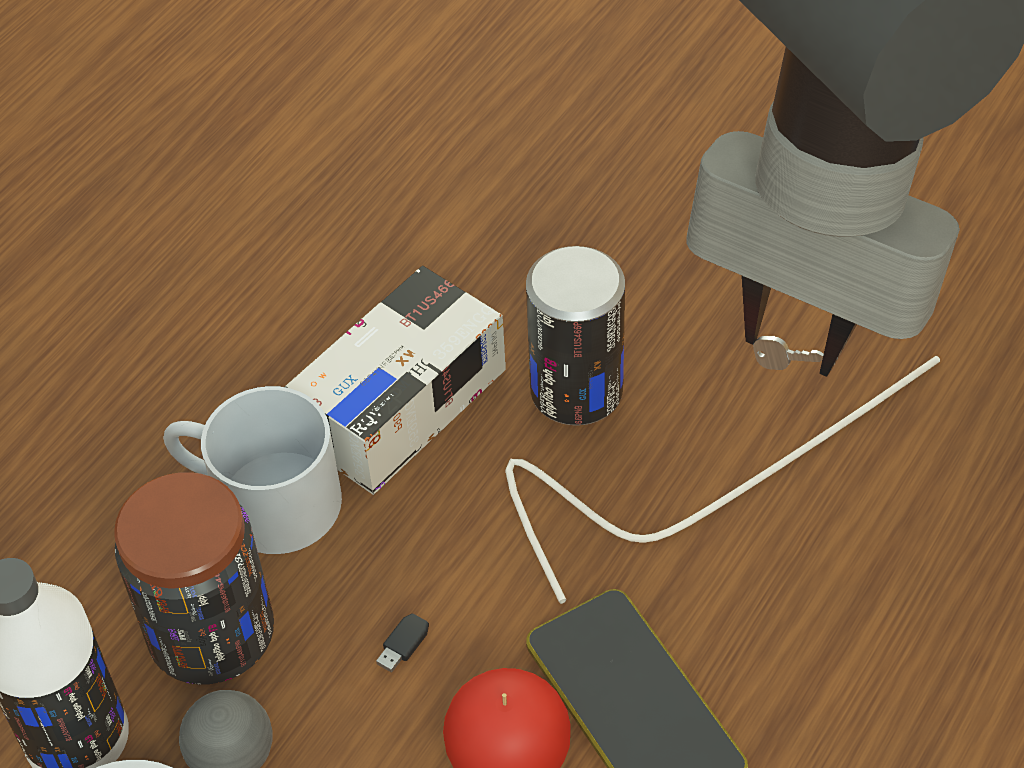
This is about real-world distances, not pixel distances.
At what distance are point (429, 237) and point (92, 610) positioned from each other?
39.1 cm

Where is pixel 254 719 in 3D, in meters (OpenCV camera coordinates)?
(-0.156, 0.203, 1.146)

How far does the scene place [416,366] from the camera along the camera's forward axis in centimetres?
129.2

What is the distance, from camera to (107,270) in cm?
144.1

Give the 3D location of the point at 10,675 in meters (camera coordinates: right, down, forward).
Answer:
(-0.285, 0.166, 1.076)

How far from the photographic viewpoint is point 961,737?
1176 millimetres

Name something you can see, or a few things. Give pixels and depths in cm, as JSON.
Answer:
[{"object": "jar", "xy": [194, 577], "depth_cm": 112.0}, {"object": "box", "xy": [403, 374], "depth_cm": 128.8}]

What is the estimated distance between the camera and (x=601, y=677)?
120.1 centimetres

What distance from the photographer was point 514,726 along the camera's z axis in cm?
111.4

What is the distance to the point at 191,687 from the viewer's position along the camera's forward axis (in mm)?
1216

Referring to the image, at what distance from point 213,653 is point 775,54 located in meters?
0.709

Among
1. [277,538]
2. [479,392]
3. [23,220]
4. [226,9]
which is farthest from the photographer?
[226,9]

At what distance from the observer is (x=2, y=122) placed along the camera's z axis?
154.5 centimetres

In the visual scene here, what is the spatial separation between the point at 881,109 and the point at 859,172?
0.181 ft

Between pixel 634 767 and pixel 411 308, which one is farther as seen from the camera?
pixel 411 308

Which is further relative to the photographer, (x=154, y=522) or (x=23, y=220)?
(x=23, y=220)

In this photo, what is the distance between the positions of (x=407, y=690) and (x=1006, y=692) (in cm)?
37.8

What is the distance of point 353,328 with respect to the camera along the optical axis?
1315 millimetres
